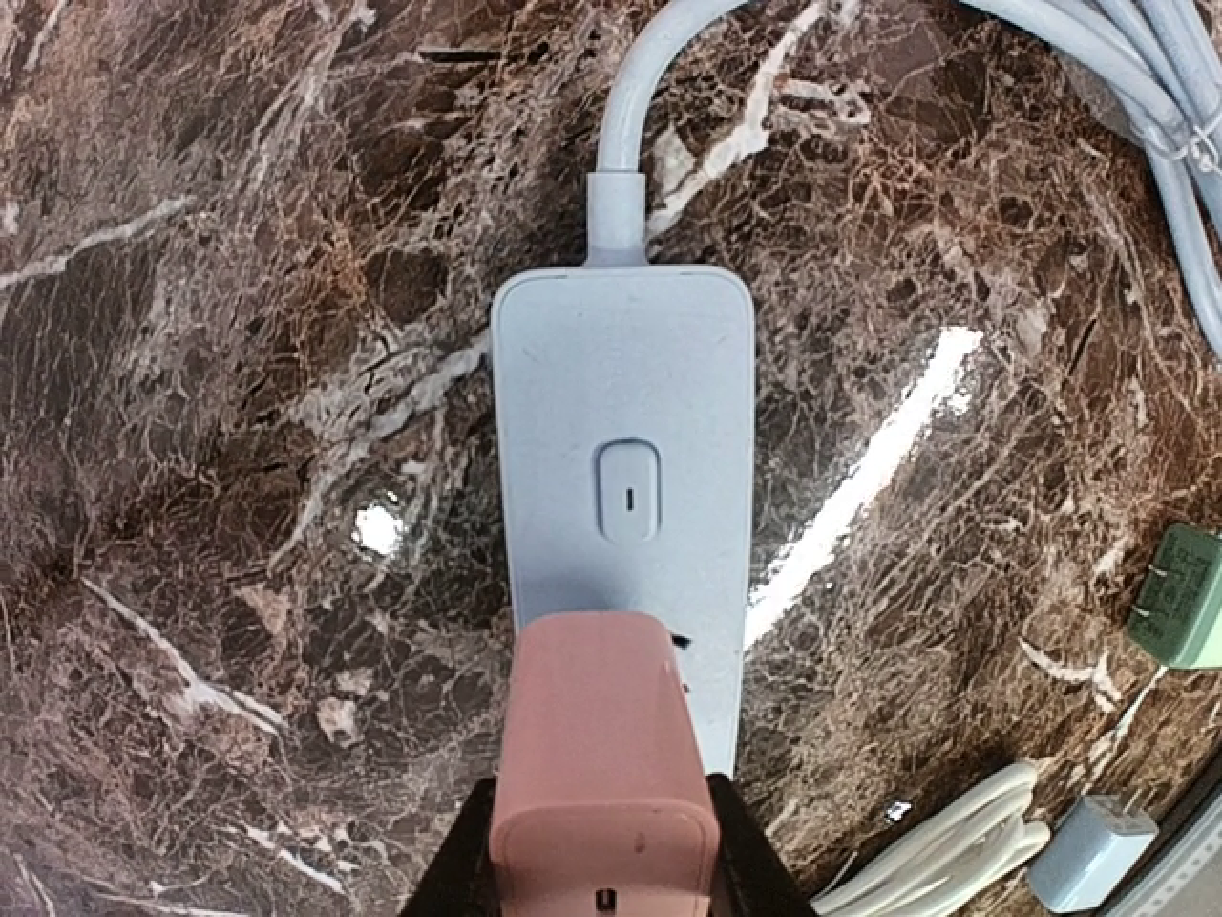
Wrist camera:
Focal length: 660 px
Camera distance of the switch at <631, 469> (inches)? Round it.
4 inches
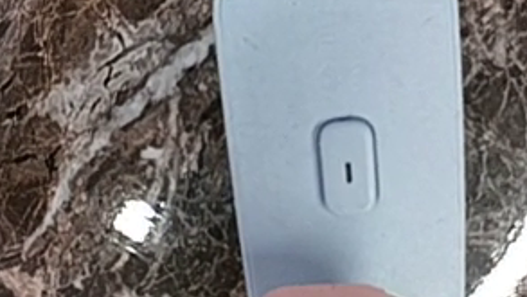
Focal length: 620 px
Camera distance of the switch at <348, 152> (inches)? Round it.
4 inches
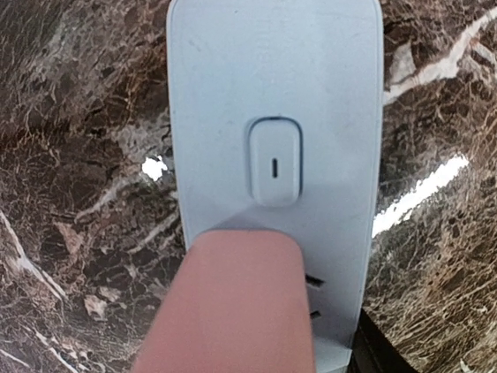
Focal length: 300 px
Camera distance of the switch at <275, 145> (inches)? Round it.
2 inches
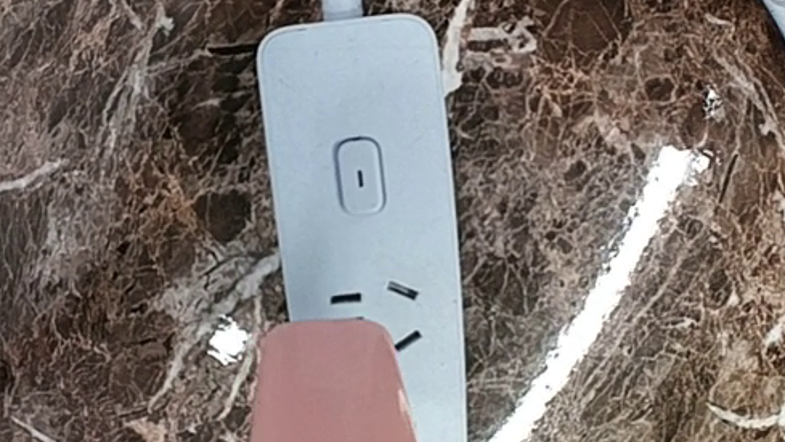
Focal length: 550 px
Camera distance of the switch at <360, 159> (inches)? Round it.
5 inches
